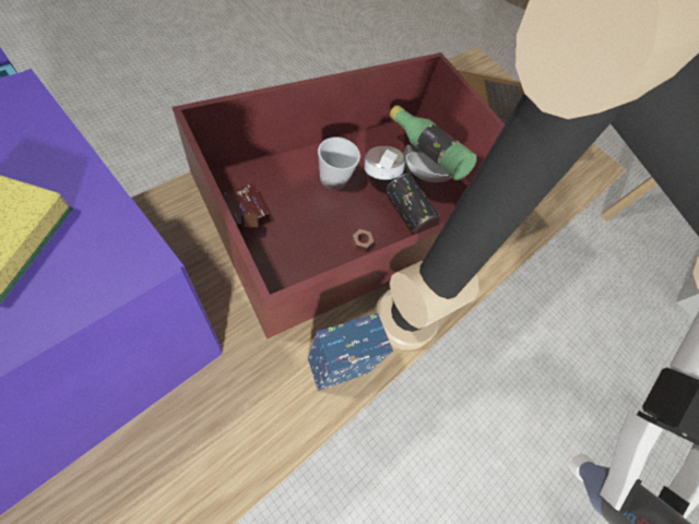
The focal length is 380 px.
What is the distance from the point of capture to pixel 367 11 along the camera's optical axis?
2368 mm

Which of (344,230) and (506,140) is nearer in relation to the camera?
(506,140)

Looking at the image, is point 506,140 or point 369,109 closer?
point 506,140

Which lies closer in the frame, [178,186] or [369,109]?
[178,186]

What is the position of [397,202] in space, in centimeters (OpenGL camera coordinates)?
(10.2, 12.7, -80.8)

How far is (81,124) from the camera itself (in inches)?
62.93

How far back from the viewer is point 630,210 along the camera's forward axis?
1.97 metres

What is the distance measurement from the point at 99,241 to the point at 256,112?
472mm

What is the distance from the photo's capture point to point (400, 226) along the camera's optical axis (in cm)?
82.7

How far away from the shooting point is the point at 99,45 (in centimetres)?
182.7

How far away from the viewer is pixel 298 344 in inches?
26.49

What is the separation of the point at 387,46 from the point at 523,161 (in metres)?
2.25

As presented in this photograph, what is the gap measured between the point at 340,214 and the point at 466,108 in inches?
14.70

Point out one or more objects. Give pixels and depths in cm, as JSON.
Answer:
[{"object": "box", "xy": [246, 204], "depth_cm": 74.8}, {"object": "bottle", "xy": [436, 144], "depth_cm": 76.7}, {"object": "cup", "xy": [338, 158], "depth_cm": 84.1}]

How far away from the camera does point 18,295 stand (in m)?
0.32

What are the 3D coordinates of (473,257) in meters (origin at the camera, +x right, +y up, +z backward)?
(0.148, 0.006, -0.451)

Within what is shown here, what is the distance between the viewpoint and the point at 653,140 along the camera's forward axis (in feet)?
0.94

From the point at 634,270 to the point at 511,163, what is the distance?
6.172 feet
